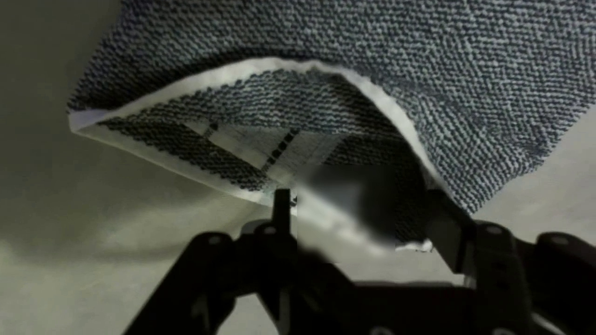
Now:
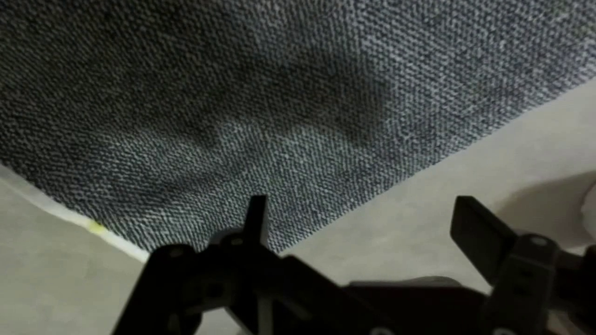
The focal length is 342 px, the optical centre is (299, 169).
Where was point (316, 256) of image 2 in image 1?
hidden
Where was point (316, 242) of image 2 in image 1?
hidden
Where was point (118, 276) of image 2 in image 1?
hidden
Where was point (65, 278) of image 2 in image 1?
hidden
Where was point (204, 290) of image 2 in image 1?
on the gripper
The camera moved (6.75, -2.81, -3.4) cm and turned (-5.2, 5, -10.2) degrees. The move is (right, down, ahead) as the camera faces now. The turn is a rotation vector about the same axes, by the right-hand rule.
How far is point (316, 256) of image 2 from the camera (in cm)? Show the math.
Same point in image 1: hidden, so can't triangulate
Depth: about 32.9 cm
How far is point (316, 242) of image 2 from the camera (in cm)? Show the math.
Same point in image 1: hidden, so can't triangulate
Depth: about 31.7 cm
